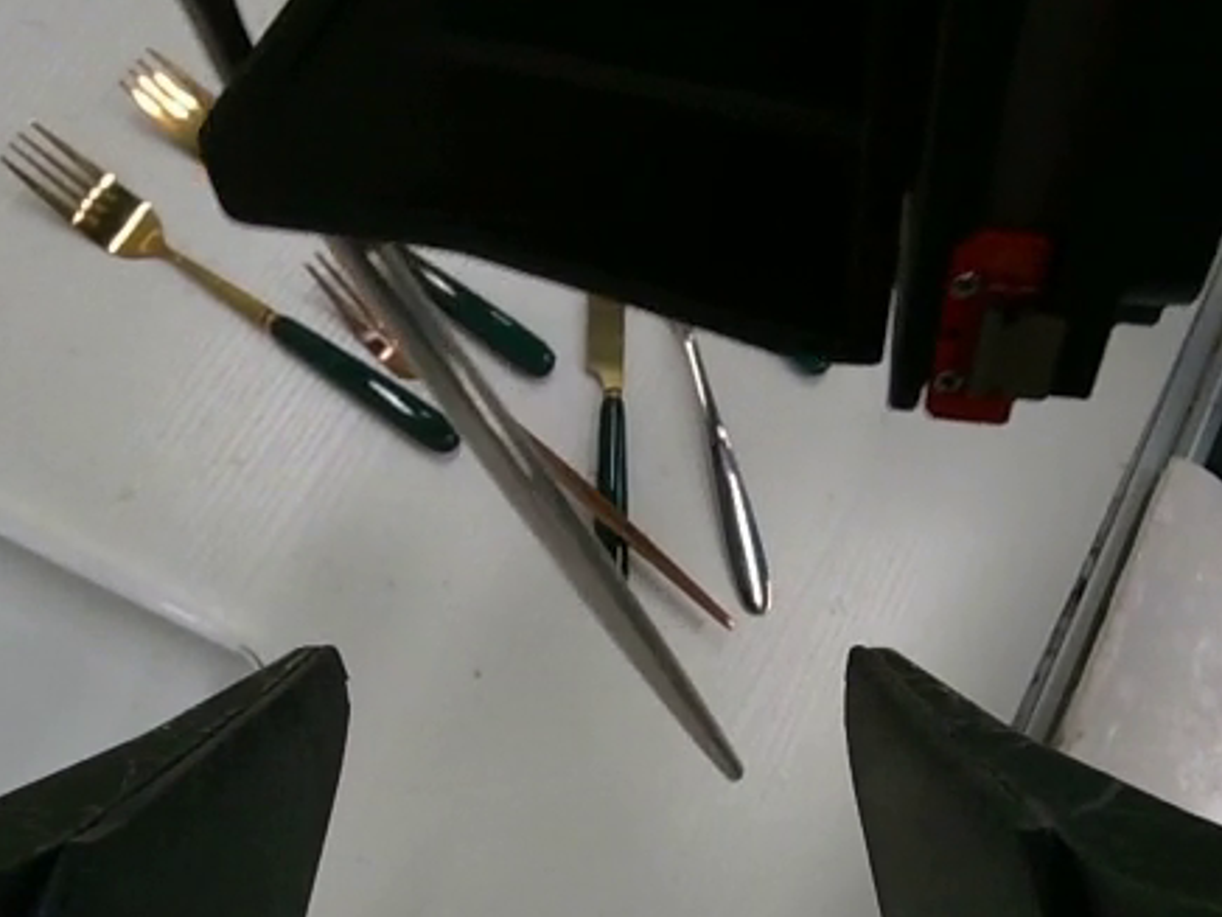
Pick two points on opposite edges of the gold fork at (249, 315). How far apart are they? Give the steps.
Actual size ~ 19.7 cm
Edges: (12, 142), (440, 454)
Size in the image = sqrt((440 - 12)**2 + (454 - 142)**2) = 530 px
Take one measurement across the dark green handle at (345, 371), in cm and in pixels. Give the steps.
Actual size ~ 8.5 cm
Edges: (272, 322), (458, 447)
Size in the image = sqrt((458 - 272)**2 + (447 - 322)**2) = 224 px
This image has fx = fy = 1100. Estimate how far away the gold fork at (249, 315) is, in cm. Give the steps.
Depth = focal length * actual size / size in the image = 1100 * 19.7 / 530 = 40.9 cm
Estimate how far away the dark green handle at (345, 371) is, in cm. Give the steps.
Depth = focal length * actual size / size in the image = 1100 * 8.5 / 224 = 41.7 cm
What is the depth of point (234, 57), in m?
0.122
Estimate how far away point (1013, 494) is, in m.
0.492
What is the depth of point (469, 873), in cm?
42.2
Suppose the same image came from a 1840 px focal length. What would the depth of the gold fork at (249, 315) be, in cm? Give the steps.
Depth = focal length * actual size / size in the image = 1840 * 19.7 / 530 = 68.4 cm
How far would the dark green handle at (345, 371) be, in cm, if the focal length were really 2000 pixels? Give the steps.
Depth = focal length * actual size / size in the image = 2000 * 8.5 / 224 = 75.9 cm
